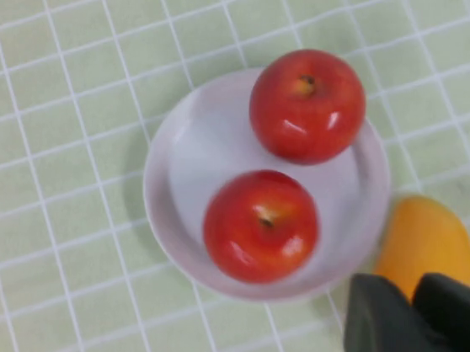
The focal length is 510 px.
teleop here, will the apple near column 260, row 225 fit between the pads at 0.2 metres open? yes
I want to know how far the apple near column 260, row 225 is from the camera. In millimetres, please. 331
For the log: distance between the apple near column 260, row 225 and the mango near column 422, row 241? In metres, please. 0.109
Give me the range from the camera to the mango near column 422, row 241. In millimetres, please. 339
